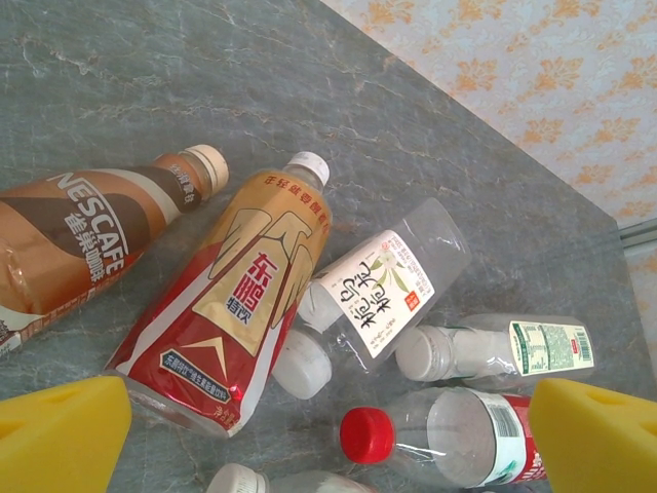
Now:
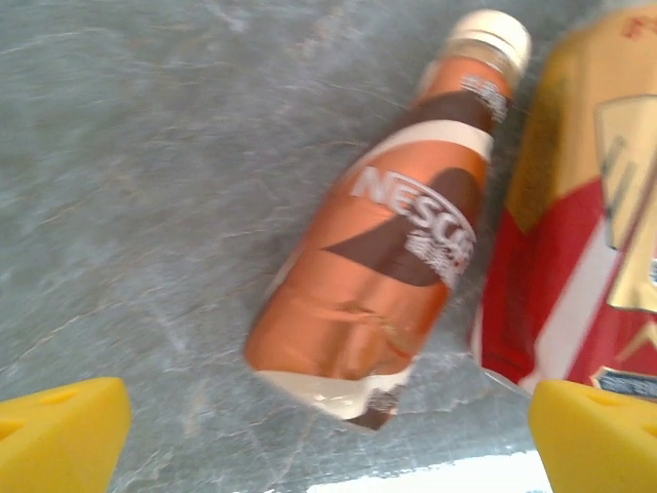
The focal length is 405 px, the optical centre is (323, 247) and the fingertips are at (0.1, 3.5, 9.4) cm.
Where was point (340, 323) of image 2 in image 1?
out of view
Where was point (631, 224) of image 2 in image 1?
[226, 268]
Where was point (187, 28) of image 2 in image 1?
out of view
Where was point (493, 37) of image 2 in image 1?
[205, 159]
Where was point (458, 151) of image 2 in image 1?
[140, 192]
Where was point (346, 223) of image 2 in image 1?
[28, 191]
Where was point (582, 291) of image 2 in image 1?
[182, 298]
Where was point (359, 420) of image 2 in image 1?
out of view
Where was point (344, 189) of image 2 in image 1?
[46, 178]
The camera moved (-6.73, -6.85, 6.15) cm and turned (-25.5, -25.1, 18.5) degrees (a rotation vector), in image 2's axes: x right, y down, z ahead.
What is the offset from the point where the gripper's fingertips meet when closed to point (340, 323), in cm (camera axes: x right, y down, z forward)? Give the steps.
In image 1: out of view, so can't triangulate
Estimated depth ≈ 11.7 cm
Right of the camera = (x − centre x) × depth / focal length = (340 − 323) × 11.7 / 405 = 0.5 cm
Down from the camera = (y − centre y) × depth / focal length = (323 − 247) × 11.7 / 405 = 2.2 cm
Offset = (right, down, depth) − fingertips = (0.5, 2.2, 11.7) − (0.1, 3.5, 9.4) = (0.4, -1.3, 2.3) cm
Between the fingers? no
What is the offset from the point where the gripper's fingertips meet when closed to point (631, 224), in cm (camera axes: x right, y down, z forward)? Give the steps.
In image 1: (226, 268)
Lens distortion: small
Without the rotation = (226, 268) rotated by (25.5, 25.1, -18.5) degrees = (387, 82)
Shift in x = 387 − 631 = -244 px
Pixels from centre = 387 − 323 = 64 px
Depth = (focal length × move right − pixels from centre × move ahead) / shift = (405 × (-6.73) − 64 × 6.15) / (-244) = (-2725.65 − 393.6) / (-244) = -3119.25 / (-244) = 12.8 cm
Right of the camera ≈ 9.9 cm
Down from the camera ≈ -0.7 cm
Offset = (right, down, depth) − fingertips = (9.9, -0.7, 12.8) − (0.1, 3.5, 9.4) = (9.8, -4.2, 3.4) cm
Between the fingers? no
